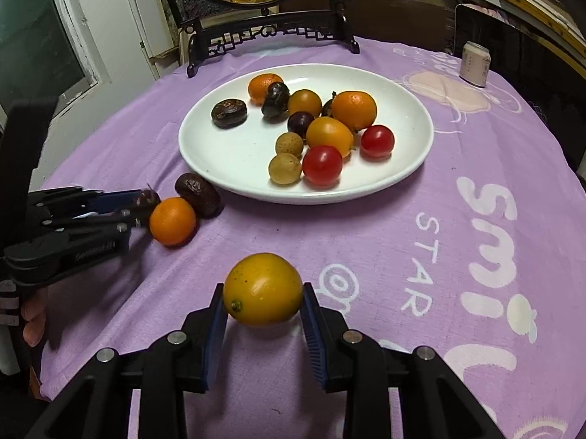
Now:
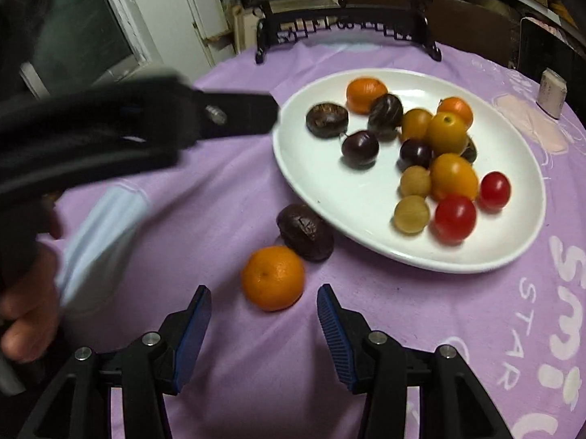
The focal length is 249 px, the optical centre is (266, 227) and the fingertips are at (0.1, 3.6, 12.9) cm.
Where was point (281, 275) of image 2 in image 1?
[173, 217]
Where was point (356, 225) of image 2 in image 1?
[238, 182]
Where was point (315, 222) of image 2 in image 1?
[200, 182]
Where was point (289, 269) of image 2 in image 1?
[181, 214]
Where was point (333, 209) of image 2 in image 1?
[220, 174]
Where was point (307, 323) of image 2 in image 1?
[201, 264]
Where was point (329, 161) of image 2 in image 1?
[224, 142]
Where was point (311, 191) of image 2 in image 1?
[202, 164]
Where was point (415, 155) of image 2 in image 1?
[298, 125]
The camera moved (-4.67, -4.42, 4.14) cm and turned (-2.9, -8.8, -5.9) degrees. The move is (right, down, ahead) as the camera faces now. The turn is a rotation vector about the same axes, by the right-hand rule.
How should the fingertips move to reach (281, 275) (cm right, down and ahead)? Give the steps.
In image 1: (173, 217)
Lens distortion: small
Without the rotation = (173, 217) rotated by (2.9, 8.8, 5.9) degrees = (216, 198)
Shift in y = 198 − 275 = -77 px
Pixels from centre = 198 − 227 = -29 px
Depth = (focal length × move down − pixels from centre × move ahead) / shift = (249 × (-4.42) − (-29) × 4.14) / (-77) = (-1100.58 − (-120.06)) / (-77) = -980.52 / (-77) = 12.7 cm
Right of the camera = (x − centre x) × depth / focal length = (281 − 266) × 12.7 / 249 = 0.8 cm
Down from the camera = (y − centre y) × depth / focal length = (275 − 227) × 12.7 / 249 = 2.4 cm
From the fingertips = (right, down, depth) − fingertips = (0.8, 2.4, 12.7) − (0.1, 3.6, 12.9) = (0.7, -1.2, -0.2) cm
Between the fingers? maybe
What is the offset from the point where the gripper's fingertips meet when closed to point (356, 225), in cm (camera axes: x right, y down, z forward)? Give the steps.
In image 1: (238, 182)
Lens distortion: small
Without the rotation = (238, 182) rotated by (2.9, 8.8, 5.9) degrees = (282, 168)
Shift in x = 282 − 356 = -74 px
Pixels from centre = 282 − 266 = 16 px
Depth = (focal length × move right − pixels from centre × move ahead) / shift = (249 × (-4.67) − 16 × 4.14) / (-74) = (-1162.83 − 66.24) / (-74) = -1229.07 / (-74) = 16.6 cm
Right of the camera ≈ 6.3 cm
Down from the camera ≈ -0.1 cm
From the fingertips = (right, down, depth) − fingertips = (6.3, -0.1, 16.6) − (0.1, 3.6, 12.9) = (6.2, -3.7, 3.7) cm
Between the fingers? no
